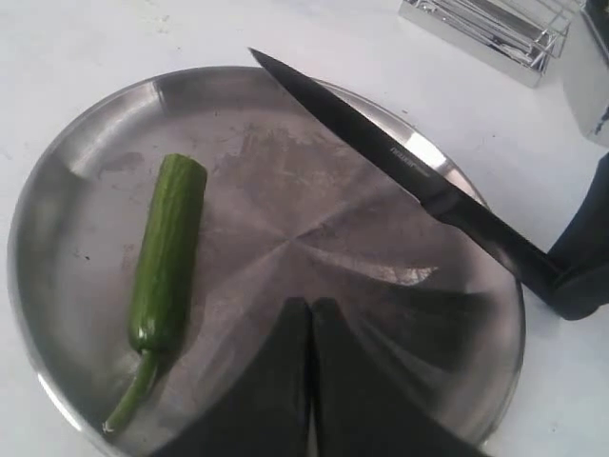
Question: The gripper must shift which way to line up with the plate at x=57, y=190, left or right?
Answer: left

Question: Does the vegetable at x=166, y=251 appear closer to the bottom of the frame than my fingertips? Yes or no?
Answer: no

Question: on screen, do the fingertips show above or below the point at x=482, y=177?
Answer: below

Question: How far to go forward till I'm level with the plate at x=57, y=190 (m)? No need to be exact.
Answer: around 0.11 m

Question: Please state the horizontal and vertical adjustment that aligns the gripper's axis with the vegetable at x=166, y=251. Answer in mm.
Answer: 63 mm left, 20 mm down

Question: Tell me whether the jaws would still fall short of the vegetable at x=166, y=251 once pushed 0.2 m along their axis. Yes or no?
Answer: no

